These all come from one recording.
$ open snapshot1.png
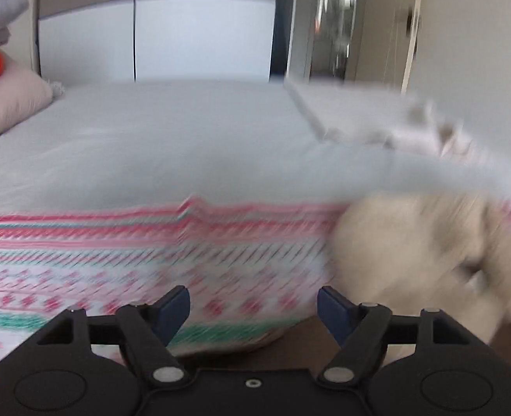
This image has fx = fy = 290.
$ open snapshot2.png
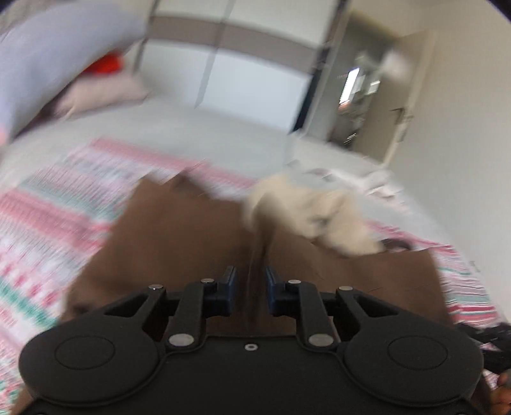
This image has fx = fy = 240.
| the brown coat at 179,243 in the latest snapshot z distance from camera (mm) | 255 |
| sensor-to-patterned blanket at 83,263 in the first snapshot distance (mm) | 218 |
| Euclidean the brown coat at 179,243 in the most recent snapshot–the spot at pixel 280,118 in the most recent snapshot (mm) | 1913 |
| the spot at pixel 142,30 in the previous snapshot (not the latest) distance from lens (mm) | 1408 |
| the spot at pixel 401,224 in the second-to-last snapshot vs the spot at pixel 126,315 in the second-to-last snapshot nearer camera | spot at pixel 126,315 in the second-to-last snapshot |
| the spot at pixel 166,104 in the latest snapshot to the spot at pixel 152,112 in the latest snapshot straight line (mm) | 268 |
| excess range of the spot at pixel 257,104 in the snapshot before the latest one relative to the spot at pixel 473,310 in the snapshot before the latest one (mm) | 533 |
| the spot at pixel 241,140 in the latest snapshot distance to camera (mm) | 826 |
